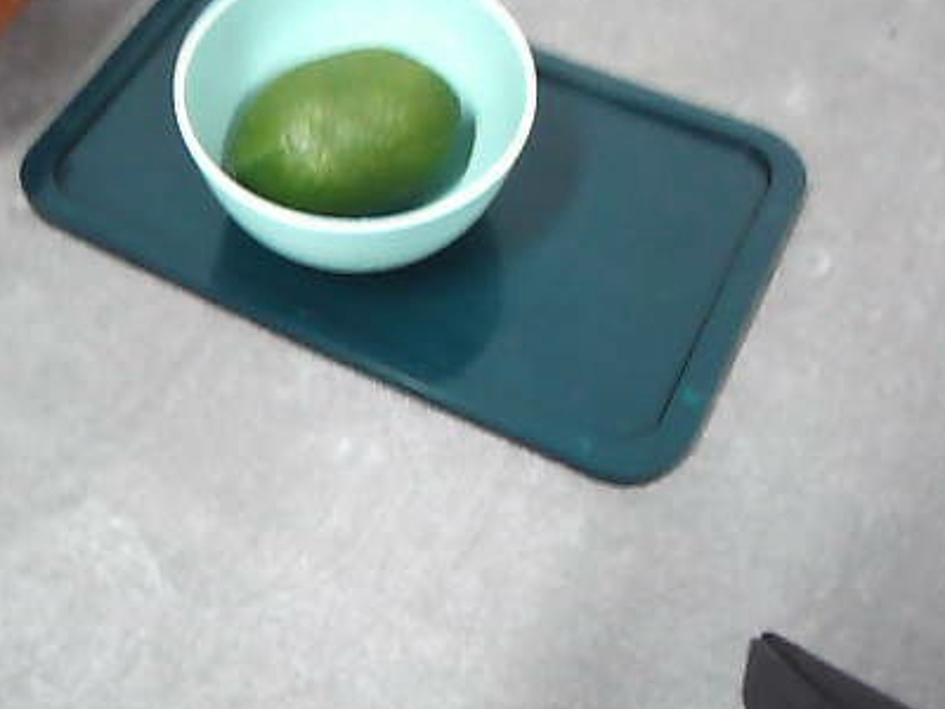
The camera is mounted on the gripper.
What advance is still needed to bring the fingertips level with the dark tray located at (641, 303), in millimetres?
267 mm along the approach axis.
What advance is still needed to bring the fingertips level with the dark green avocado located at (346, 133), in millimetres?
257 mm along the approach axis.
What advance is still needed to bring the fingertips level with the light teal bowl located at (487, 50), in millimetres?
289 mm along the approach axis.
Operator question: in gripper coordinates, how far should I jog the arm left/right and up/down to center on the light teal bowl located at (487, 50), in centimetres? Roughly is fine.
Move 5 cm right and 6 cm up.
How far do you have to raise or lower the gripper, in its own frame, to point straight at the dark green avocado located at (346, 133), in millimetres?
Move 32 mm up.
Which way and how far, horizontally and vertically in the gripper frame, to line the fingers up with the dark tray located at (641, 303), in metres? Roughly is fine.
The gripper should go 0.10 m right and 0.03 m down.
